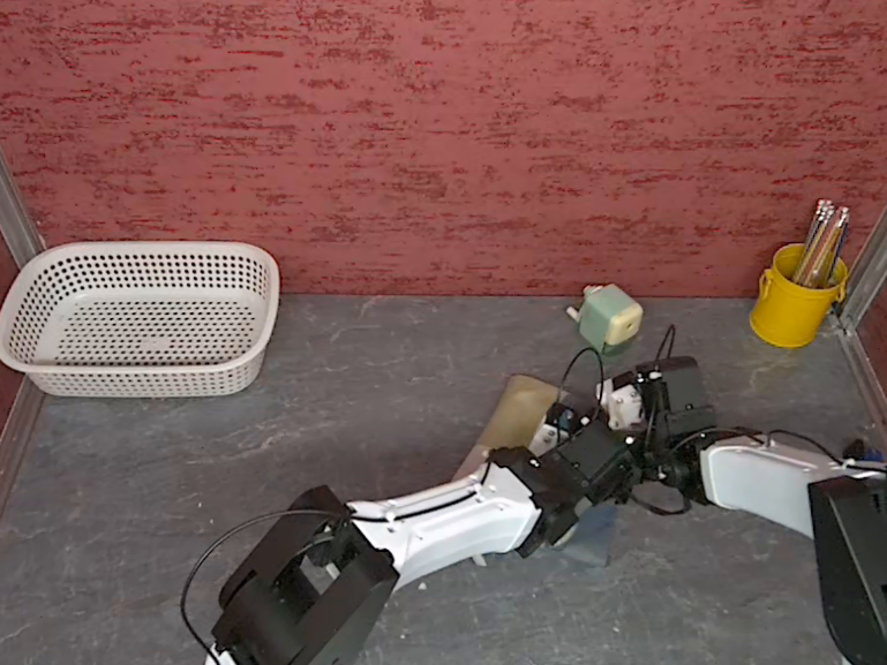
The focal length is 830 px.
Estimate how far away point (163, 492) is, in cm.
103.2
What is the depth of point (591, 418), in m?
0.79
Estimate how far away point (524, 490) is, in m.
0.70
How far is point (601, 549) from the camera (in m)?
0.98
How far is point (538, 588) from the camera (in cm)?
95.0
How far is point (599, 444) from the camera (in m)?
0.78
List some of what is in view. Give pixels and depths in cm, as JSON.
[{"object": "white perforated plastic basket", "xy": [181, 315], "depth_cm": 121.1}, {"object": "green pencil sharpener", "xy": [607, 318], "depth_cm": 112.6}]
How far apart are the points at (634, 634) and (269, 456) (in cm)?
48.8
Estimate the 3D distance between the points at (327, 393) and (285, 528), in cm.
55.6
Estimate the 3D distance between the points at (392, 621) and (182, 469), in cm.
33.3
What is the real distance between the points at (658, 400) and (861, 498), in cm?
29.5
